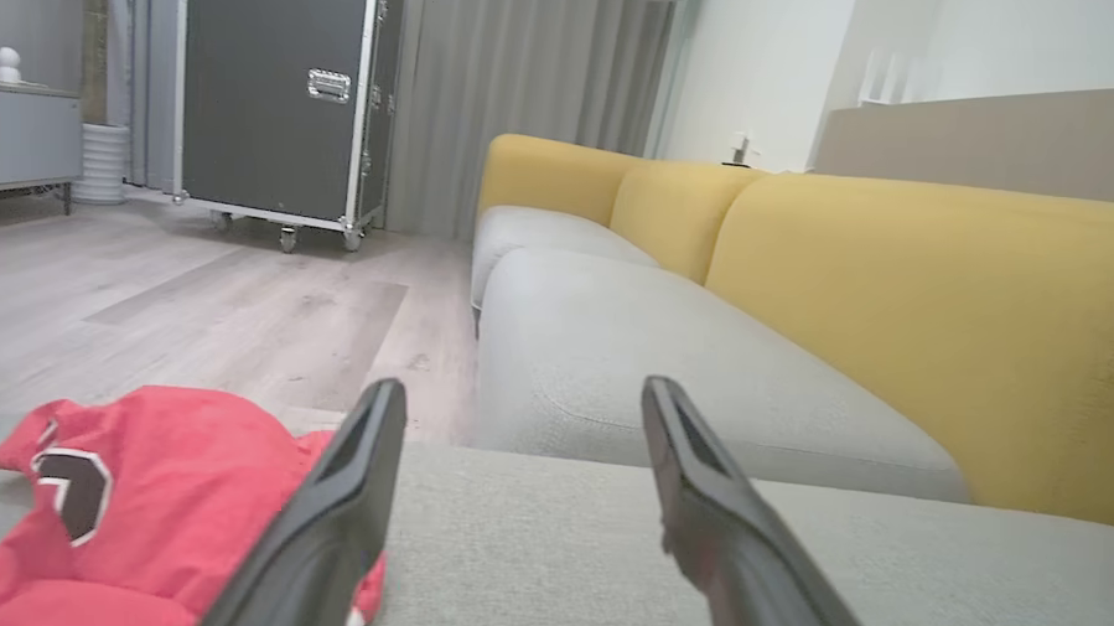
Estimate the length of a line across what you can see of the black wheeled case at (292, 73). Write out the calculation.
Actual size ≈ 73.8 cm
Edge pixels: (181, 62), (377, 82)
Apparent size = √((377 - 181)² + (82 - 62)²) = 197 px
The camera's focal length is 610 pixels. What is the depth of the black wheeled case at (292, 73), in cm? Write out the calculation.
Distance = focal length × actual size / apparent size = 610 × 73.8 / 197 = 228.5 cm
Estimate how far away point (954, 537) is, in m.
0.452
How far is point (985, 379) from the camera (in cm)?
77.6
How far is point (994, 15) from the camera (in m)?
1.528
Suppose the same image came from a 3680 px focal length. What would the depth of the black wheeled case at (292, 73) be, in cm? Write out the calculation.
Distance = focal length × actual size / apparent size = 3680 × 73.8 / 197 = 1378.6 cm
